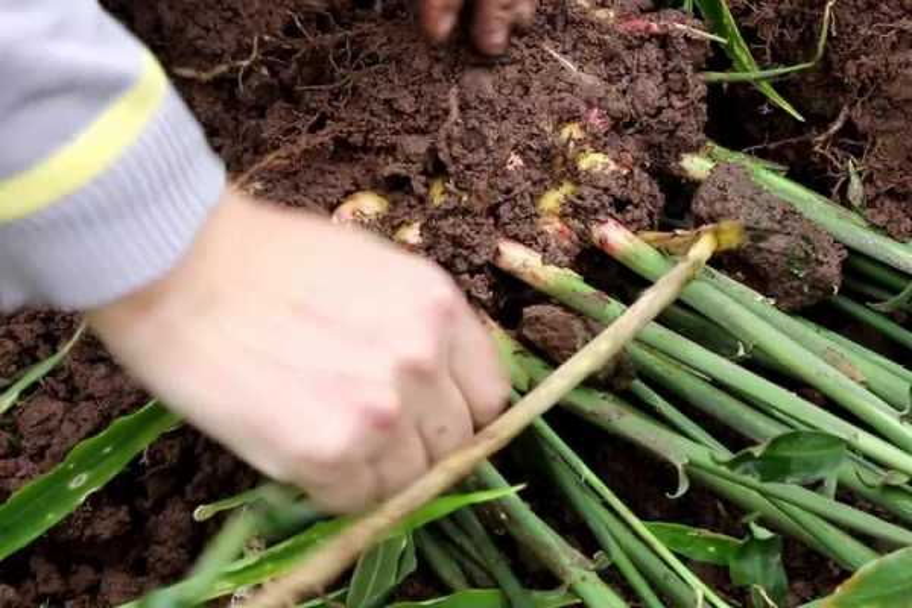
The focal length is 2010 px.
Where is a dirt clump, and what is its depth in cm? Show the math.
Position in the image: (771, 240)
Endpoints: (707, 180), (830, 295)
Span in pixels = sqrt((830 - 707)^2 + (295 - 180)^2) = 168 px
Actual span ≈ 4.5 cm
Distance = focal length * actual span / span in pixels = 2010 * 4.5 / 168 = 53.8 cm
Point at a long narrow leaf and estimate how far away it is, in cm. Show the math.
Position in the image: (321, 534)
Endpoints: (123, 607), (516, 488)
Span in pixels = sqrt((516 - 123)^2 + (607 - 488)^2) = 411 px
Actual span ≈ 9.4 cm
Distance = focal length * actual span / span in pixels = 2010 * 9.4 / 411 = 46.0 cm
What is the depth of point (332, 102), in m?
0.539
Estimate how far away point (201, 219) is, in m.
0.398
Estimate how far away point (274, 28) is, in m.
0.541
